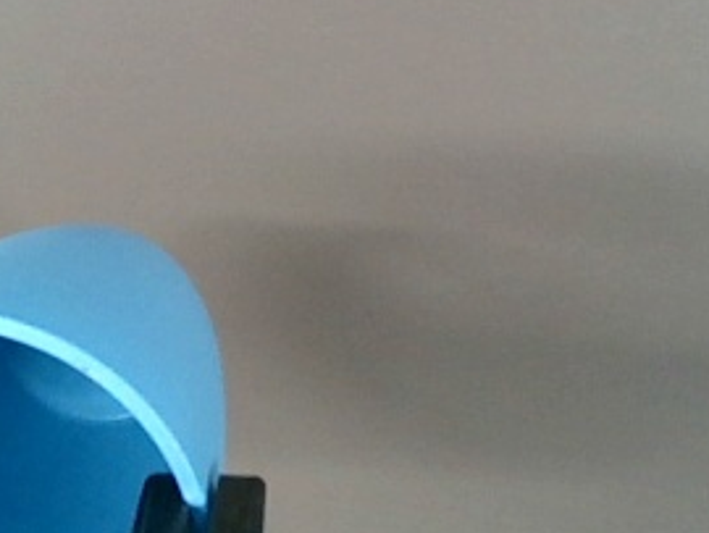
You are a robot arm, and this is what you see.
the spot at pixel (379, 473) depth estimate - 40.3 cm
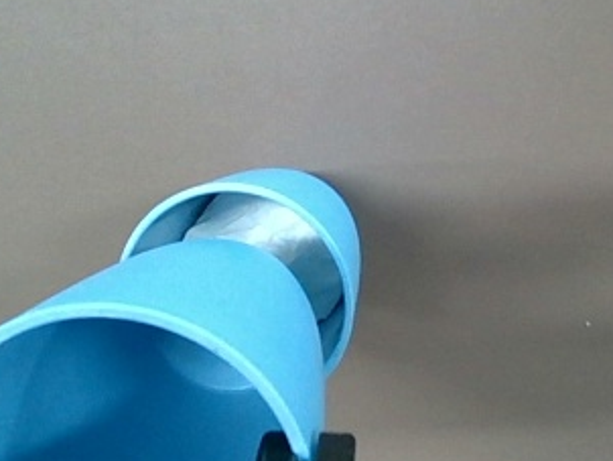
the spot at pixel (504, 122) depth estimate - 33.5 cm
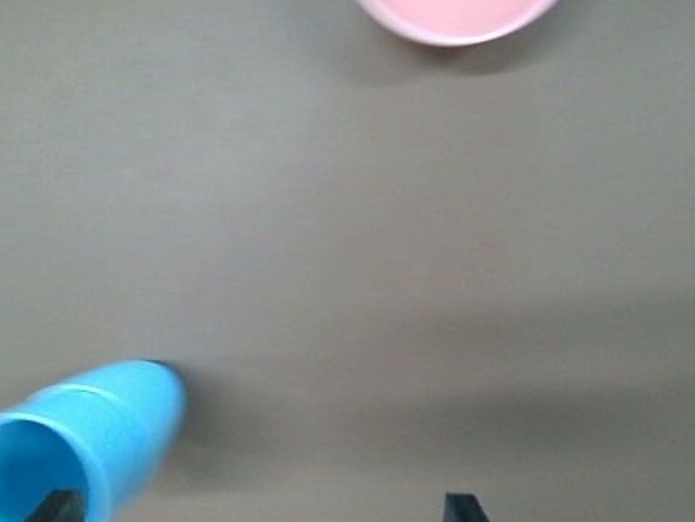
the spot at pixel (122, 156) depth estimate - 42.7 cm
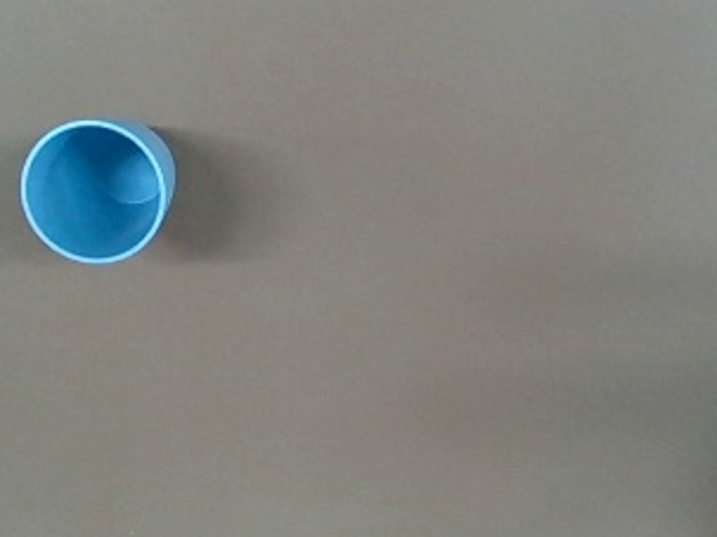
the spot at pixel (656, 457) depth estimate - 66.2 cm
